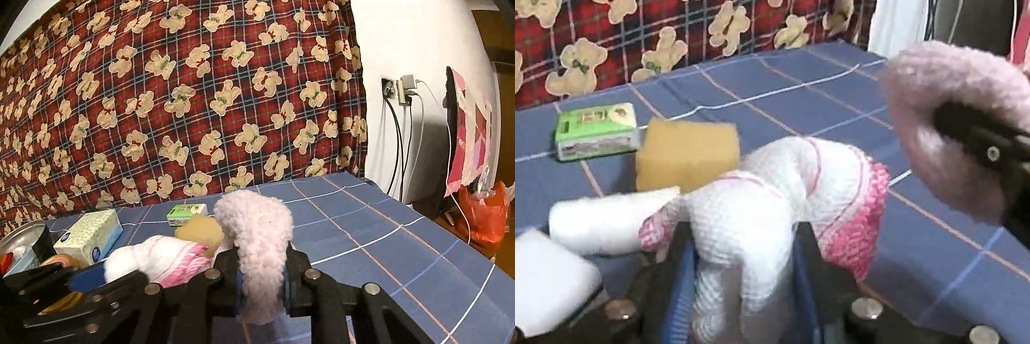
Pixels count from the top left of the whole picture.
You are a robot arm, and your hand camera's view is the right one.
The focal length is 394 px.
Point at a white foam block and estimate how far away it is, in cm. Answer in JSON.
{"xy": [533, 284], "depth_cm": 15.8}
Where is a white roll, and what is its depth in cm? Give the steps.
Position in the image: (607, 223)
Edge pixels: (611, 194), (618, 255)
Apparent size = sqrt((618 - 611)**2 + (255 - 194)**2) = 61 px
Real size ~ 3.5 cm
Distance from the camera = focal length * real size / apparent size = 394 * 3.5 / 61 = 22.6 cm
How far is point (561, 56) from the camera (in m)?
0.39
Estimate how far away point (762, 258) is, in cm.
9.9
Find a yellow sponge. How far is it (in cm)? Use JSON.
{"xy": [687, 149], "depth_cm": 24.8}
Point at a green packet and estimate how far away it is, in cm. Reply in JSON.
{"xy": [596, 133], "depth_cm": 29.8}
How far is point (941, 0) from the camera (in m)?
0.76
